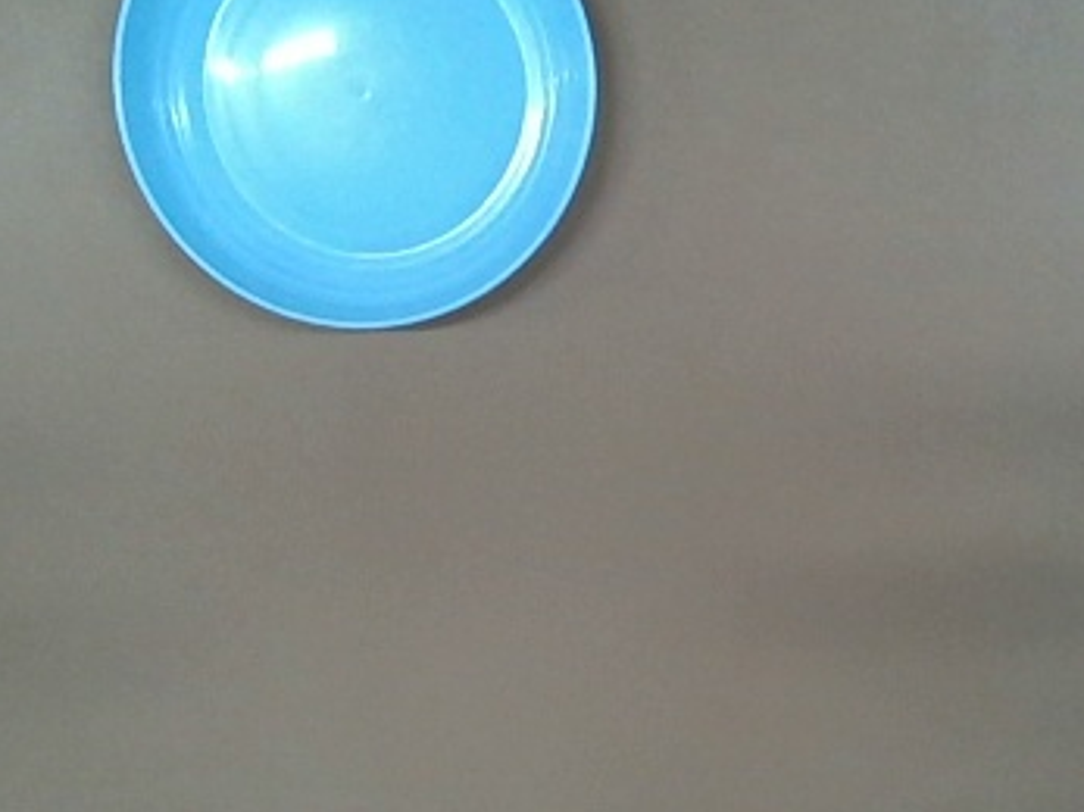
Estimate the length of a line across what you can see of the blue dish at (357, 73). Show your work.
Actual size: about 19.9 cm
Edge pixels: (114, 81), (595, 81)
Size in the image = 595 - 114 = 481 px
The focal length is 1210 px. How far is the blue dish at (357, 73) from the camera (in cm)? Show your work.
Depth = focal length * actual size / size in the image = 1210 * 19.9 / 481 = 50.1 cm
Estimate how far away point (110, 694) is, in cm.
57.5
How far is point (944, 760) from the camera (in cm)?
58.2
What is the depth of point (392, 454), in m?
0.551
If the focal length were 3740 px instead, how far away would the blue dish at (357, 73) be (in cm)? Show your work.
Depth = focal length * actual size / size in the image = 3740 * 19.9 / 481 = 154.7 cm
